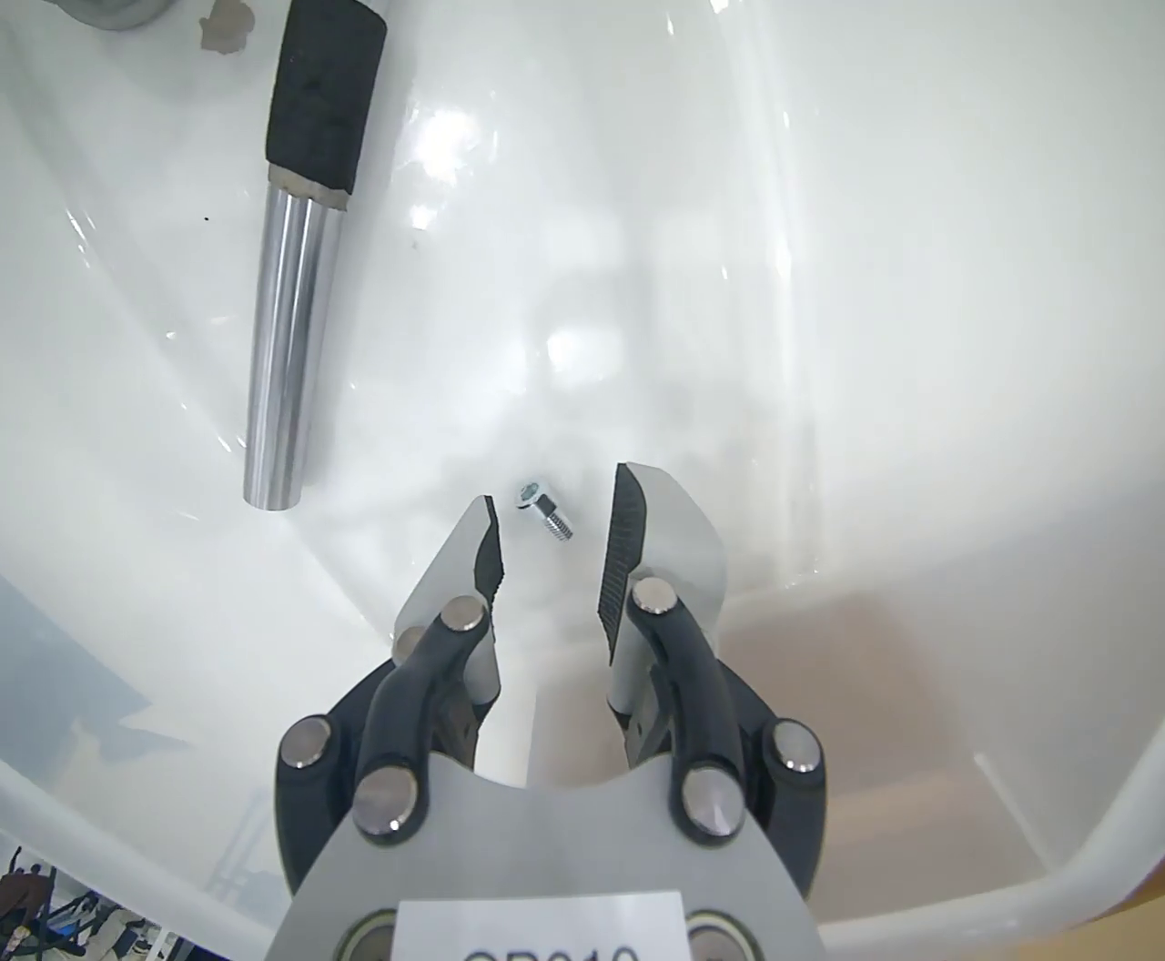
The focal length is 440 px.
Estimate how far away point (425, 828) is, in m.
0.054
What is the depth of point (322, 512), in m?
0.154
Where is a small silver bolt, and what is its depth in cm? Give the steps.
Pixel: (541, 507)
Endpoints: (521, 488), (572, 529)
Size in the image = √((572 − 521)² + (529 − 488)²) = 65 px
True size ≈ 2.2 cm
Depth = focal length × true size ÷ size in the image = 440 × 2.2 ÷ 65 = 14.9 cm
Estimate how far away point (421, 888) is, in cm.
4.8
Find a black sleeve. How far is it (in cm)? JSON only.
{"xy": [323, 100], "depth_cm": 8.7}
